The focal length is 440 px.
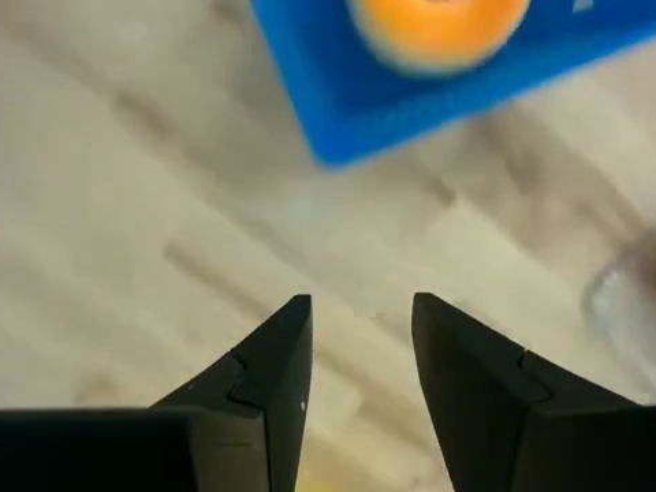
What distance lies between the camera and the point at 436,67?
20.5 centimetres

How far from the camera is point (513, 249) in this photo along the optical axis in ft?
0.877

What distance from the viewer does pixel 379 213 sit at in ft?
0.846

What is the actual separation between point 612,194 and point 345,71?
17.1 cm

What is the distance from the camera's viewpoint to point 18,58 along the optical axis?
0.226 metres

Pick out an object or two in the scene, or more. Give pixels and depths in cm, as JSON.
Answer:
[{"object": "basket", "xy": [346, 101], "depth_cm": 23.0}, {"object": "doughnut", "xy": [439, 25], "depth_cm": 19.2}]

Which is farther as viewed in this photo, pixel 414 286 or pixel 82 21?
pixel 414 286

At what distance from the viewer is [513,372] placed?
67 millimetres

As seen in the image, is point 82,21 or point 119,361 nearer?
point 82,21

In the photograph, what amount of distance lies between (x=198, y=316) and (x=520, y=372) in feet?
0.786

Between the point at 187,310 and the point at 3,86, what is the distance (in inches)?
6.13

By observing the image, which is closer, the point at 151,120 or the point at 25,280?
the point at 151,120

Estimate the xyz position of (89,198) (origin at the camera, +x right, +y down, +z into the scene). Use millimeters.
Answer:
(-135, -27, 251)

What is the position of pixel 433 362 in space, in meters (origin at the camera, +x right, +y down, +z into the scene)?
(0.021, 0.023, 0.089)

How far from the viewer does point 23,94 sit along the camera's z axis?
23.2 centimetres

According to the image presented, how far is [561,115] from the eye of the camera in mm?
241

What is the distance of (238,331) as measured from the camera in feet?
0.926

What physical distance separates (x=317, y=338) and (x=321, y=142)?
0.467ft
